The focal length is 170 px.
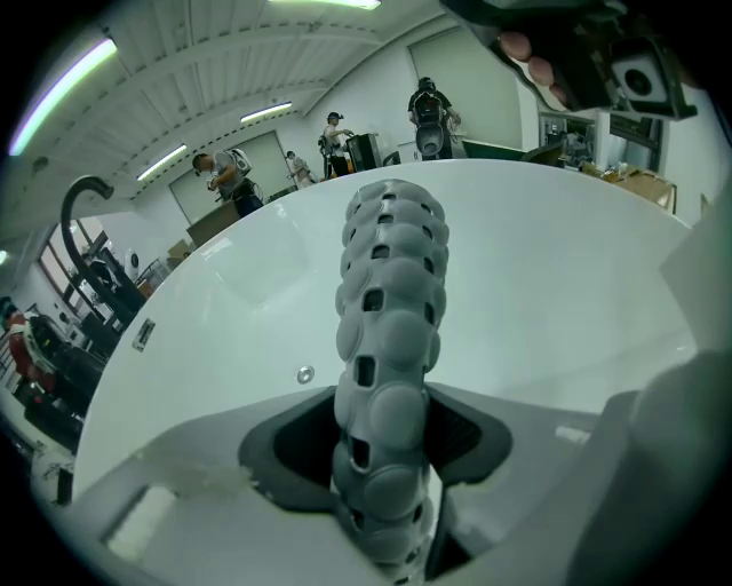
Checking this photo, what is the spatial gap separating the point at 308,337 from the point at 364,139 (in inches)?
118.34

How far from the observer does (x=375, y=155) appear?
2.375m

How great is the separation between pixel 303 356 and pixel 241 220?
0.758m

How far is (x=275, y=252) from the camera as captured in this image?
2.780ft

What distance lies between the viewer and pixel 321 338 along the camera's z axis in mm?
627

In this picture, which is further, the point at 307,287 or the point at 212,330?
the point at 307,287

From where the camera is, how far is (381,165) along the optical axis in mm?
2613

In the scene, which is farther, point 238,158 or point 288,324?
point 238,158

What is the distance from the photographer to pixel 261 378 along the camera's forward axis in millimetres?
501

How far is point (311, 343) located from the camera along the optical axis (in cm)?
61.8

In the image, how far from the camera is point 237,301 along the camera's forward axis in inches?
29.64

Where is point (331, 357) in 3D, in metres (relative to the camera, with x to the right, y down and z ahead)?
(-0.131, 0.207, 0.561)

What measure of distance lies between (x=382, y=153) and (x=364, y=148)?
3.166 ft

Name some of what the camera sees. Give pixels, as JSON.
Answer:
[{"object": "bath mat", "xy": [389, 308]}]

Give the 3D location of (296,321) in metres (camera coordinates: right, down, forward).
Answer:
(-0.321, 0.106, 0.722)

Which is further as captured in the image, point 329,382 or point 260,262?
point 260,262

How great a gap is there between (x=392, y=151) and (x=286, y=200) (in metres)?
3.124

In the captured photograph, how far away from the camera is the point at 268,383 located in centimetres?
50.2
